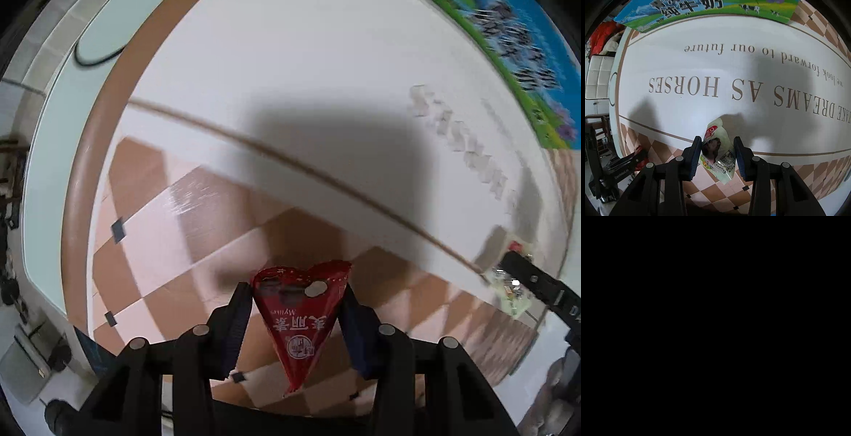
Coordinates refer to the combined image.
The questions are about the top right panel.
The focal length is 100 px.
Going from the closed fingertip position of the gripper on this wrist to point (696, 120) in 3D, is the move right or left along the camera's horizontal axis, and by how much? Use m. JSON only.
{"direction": "left", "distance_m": 0.035}

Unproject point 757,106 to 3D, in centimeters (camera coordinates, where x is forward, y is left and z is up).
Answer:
(13.6, -5.7, 0.8)

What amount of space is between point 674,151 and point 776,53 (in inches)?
9.85

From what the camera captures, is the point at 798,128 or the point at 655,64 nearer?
the point at 798,128

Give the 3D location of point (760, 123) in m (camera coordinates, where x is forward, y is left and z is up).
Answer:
(0.138, -0.063, -0.014)

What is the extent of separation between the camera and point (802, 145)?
4.93 inches

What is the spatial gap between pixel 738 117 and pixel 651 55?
0.719 feet

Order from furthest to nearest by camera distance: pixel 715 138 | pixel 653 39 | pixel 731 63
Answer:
pixel 653 39, pixel 731 63, pixel 715 138

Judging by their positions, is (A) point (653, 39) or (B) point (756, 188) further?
(A) point (653, 39)

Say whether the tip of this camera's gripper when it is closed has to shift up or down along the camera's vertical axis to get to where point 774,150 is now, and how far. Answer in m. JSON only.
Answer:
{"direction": "down", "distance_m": 0.023}

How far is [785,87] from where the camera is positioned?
122mm

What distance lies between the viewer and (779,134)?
13.3 cm

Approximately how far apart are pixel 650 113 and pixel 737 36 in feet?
0.712

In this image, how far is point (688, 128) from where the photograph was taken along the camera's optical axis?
0.166 meters

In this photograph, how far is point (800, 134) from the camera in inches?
4.90

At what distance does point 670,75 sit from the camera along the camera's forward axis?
0.525 feet

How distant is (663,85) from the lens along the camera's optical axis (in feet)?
0.547

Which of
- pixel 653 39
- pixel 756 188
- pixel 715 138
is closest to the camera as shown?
pixel 756 188

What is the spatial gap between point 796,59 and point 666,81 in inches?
8.85

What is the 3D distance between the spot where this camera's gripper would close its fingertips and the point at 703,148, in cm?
2.4

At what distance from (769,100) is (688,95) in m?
0.122

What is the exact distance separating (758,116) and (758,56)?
3.47 inches

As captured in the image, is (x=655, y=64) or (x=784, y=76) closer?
(x=784, y=76)

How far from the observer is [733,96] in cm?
14.2

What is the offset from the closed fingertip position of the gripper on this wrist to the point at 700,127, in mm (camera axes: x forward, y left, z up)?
(32, 28, 13)

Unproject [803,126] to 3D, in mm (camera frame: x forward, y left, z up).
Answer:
(122, -140, -22)

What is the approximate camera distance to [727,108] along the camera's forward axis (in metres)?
0.146
